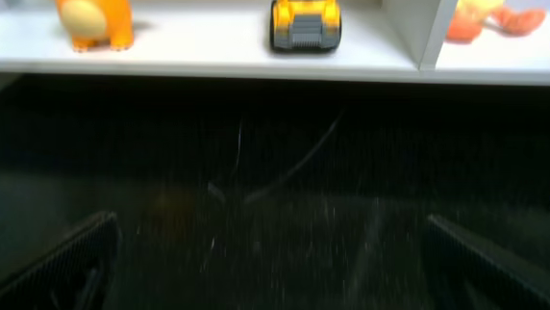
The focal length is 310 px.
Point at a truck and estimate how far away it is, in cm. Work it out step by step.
Position in the image: (305, 12)
Edge pixels: (271, 8), (339, 8)
Size in the image = 339 - 271 = 68 px
True size ≈ 5.7 cm
Depth = focal length × true size / size in the image = 310 × 5.7 / 68 = 26.0 cm
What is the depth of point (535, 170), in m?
0.297
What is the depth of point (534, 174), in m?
0.292
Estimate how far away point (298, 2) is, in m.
0.259
